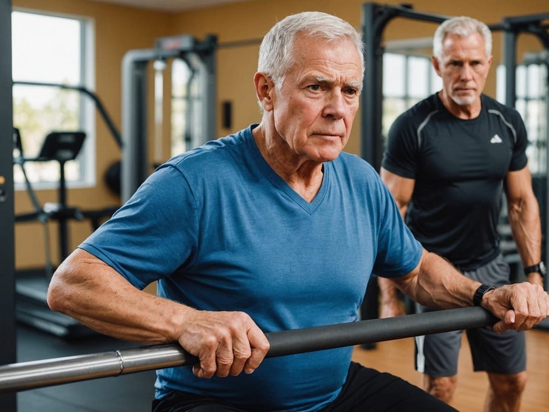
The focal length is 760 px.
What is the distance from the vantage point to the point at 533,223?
2.47 m

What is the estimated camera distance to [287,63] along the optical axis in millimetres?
1397

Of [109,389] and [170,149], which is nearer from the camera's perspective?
[109,389]

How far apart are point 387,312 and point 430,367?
0.22 metres

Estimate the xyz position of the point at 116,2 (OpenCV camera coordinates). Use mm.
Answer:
(-1557, -2007, 7556)

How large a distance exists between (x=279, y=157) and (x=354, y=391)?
1.62ft

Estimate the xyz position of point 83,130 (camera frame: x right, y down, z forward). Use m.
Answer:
(-1.82, -0.72, 7.29)

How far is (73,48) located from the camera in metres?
7.24

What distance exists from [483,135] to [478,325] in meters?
1.04

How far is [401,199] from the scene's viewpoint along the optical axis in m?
2.33

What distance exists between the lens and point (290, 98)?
1.39 m

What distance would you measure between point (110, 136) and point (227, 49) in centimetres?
154

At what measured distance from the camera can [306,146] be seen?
4.58 feet

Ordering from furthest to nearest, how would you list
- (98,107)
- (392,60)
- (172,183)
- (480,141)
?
(392,60)
(98,107)
(480,141)
(172,183)

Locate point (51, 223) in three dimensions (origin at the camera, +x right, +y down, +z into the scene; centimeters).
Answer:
(-206, 17, 706)

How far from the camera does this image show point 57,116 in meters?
7.13

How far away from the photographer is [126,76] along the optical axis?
18.7 ft

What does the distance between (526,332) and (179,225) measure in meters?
3.73

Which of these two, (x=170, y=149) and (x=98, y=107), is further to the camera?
(x=170, y=149)

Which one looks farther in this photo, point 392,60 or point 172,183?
point 392,60

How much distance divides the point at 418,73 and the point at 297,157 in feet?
19.8

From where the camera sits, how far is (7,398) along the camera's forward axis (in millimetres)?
2063

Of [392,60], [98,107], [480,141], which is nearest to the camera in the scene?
[480,141]
